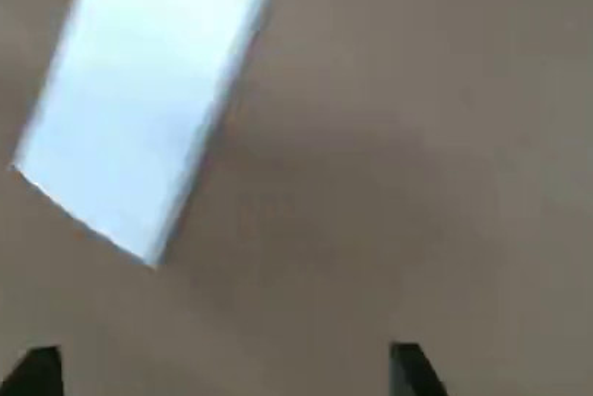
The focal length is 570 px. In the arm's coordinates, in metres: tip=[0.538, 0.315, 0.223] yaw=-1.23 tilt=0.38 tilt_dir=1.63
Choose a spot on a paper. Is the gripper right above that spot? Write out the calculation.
Paper: at (145, 88)
Spot straight below the gripper: (373, 231)
Gap right in the image: about -0.165 m
Gap up in the image: about 0.097 m
Image right, in the arm's axes = (cos(yaw), sin(yaw)) = (cos(-1.23), sin(-1.23)) = (0.334, -0.942)
Image up, in the arm's axes = (-sin(yaw), cos(yaw)) = (0.942, 0.334)
Move = gap right * image right + gap up * image up = -0.165 * (0.334, -0.942) + 0.097 * (0.942, 0.334) = (0.036, 0.188) m
Goal = tip + move = (0.538, 0.315) + (0.036, 0.188) = (0.574, 0.503) m
Distance to move = sqrt(0.036^2 + 0.188^2) = 0.191 m
Lined up (within 0.02 m)? 0.191 >= 0.02, so no
